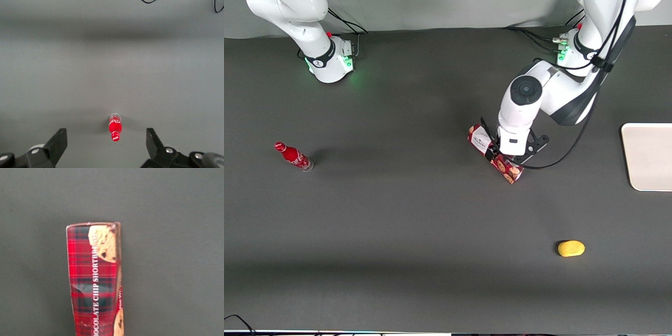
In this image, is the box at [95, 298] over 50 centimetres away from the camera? No
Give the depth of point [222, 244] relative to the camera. 25.7 centimetres
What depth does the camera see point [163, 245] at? 25.7 centimetres
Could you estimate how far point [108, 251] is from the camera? 18.6 centimetres
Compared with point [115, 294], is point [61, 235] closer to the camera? No
